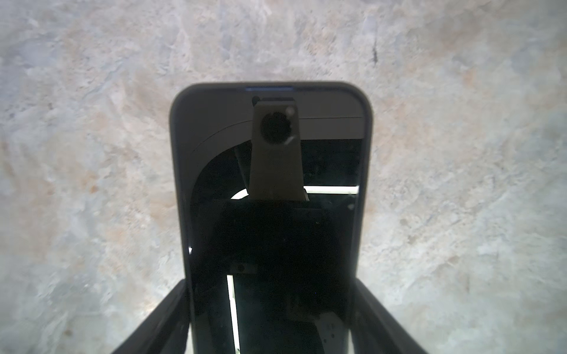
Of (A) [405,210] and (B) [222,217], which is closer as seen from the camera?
(B) [222,217]

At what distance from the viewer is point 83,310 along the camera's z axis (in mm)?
131

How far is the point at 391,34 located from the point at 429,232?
0.123 metres

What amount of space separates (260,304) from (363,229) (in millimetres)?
82

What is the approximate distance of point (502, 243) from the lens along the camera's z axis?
13.9 centimetres

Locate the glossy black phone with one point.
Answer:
(269,184)

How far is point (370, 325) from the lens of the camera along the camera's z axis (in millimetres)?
71

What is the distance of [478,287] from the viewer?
142 mm

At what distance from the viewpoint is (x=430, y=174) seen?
13.1 centimetres

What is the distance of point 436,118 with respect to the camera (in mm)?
128

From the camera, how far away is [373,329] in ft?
0.228

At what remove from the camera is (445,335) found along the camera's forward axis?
0.144 m

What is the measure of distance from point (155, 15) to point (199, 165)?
0.097m

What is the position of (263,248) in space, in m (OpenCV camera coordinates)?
(-0.002, 0.029, 0.086)

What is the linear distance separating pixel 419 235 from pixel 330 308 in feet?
0.292

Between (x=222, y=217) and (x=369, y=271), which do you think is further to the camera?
(x=369, y=271)

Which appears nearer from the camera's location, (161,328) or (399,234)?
(161,328)

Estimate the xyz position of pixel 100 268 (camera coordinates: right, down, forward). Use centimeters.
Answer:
(-10.9, 5.5, 12.8)
